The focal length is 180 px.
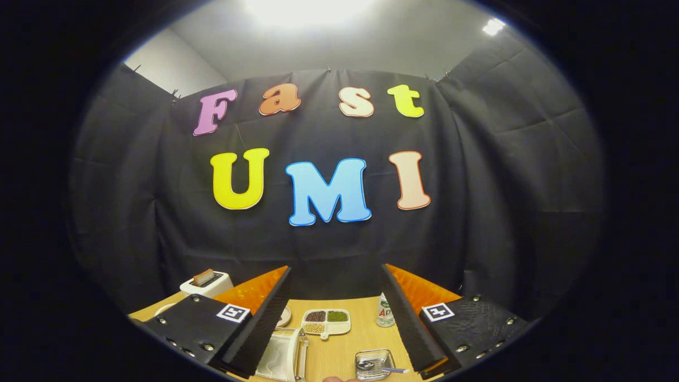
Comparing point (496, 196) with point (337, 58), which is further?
point (337, 58)

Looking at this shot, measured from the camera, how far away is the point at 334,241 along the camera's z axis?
28.97 inches

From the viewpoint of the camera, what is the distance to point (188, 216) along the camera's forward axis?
66.2cm

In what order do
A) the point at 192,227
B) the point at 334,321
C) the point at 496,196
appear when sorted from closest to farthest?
the point at 334,321 < the point at 496,196 < the point at 192,227

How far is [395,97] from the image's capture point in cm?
82.9

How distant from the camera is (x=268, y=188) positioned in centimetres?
72.9

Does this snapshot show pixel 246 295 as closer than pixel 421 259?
Yes

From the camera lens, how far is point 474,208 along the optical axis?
70.3cm

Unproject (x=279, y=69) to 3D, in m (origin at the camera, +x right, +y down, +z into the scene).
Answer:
(-0.354, -0.825, 0.807)

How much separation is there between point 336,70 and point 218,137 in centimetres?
75.2

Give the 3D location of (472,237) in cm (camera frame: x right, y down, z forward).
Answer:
(64.5, 25.6, 69.1)

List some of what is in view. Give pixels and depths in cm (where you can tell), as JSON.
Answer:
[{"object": "small round plate", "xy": [284, 317]}, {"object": "small clear basket", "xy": [372, 363]}, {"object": "white toaster", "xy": [205, 284], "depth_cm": 40.5}, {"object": "bottle", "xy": [385, 311], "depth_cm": 38.4}, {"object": "wooden table", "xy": [335, 353]}, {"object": "small dish rack", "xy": [300, 357]}]

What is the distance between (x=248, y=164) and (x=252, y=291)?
751 millimetres

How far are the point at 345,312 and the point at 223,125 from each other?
3.539ft

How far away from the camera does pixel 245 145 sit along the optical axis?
73.3 cm

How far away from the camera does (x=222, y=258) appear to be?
0.672 metres

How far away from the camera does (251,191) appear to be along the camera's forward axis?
0.719 m

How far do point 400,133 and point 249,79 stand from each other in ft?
2.983
